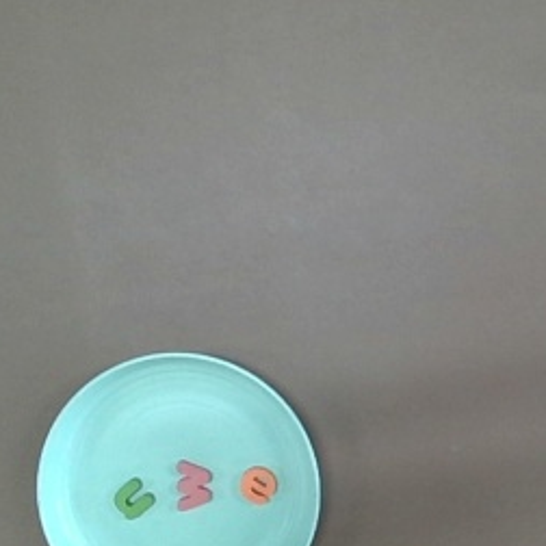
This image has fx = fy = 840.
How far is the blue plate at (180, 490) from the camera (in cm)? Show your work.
Real size ≈ 19.8 cm
Edges: (37, 491), (319, 491)
Size in pixels = 319 - 37 = 282 px
Depth = focal length × real size / size in pixels = 840 × 19.8 / 282 = 59.0 cm
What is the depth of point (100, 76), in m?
0.591
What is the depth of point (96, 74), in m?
0.591
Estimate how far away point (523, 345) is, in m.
0.600
